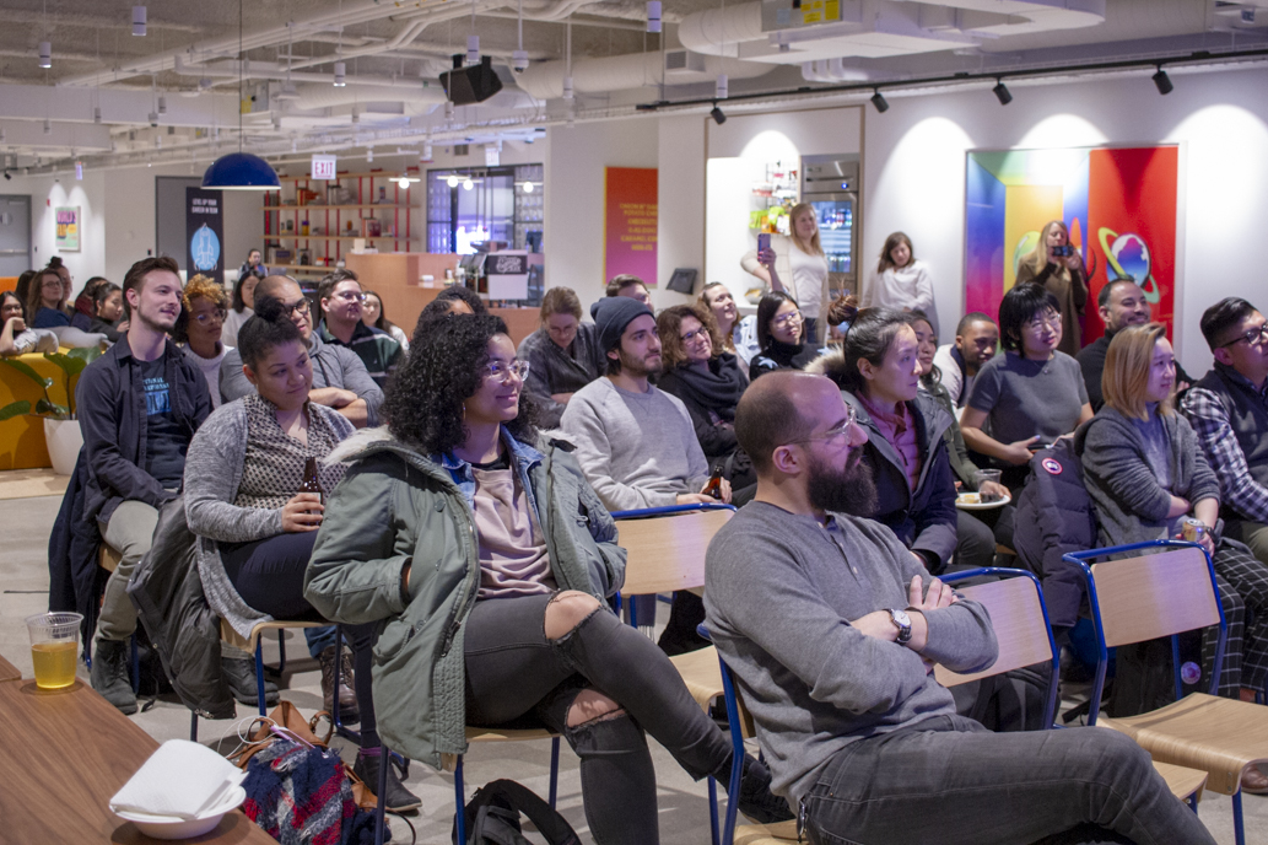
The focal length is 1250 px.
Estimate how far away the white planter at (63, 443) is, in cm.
804.7
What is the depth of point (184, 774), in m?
1.62
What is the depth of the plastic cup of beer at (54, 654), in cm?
217.2
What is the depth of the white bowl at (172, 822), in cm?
158.8
